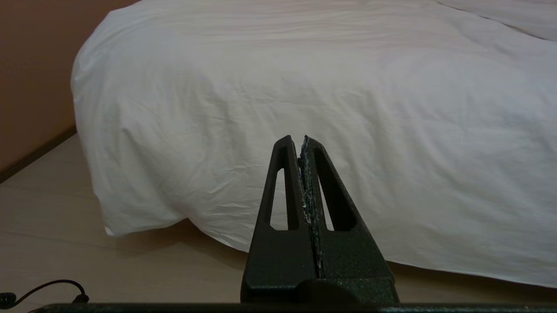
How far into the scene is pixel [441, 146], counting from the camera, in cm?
Maybe 53.9 centimetres.
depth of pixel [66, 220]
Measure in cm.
About 96.6 centimetres.
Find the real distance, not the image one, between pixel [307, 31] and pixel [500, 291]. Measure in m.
Estimated: 0.891 metres.
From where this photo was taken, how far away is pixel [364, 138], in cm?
56.1 centimetres.
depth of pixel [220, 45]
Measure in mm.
About 641 millimetres from the camera.
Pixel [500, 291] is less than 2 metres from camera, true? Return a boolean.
true
